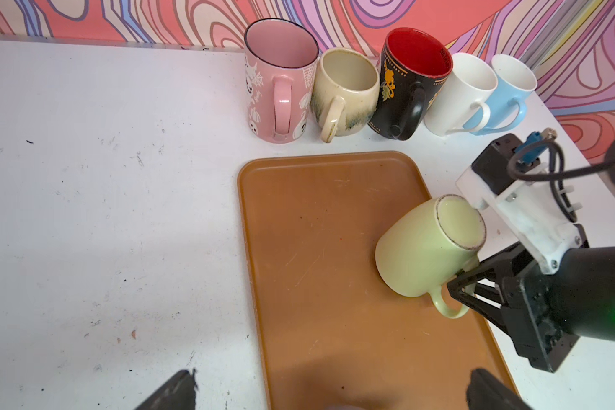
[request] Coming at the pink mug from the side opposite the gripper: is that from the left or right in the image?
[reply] left
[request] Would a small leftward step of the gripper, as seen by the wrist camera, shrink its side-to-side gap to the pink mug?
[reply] yes
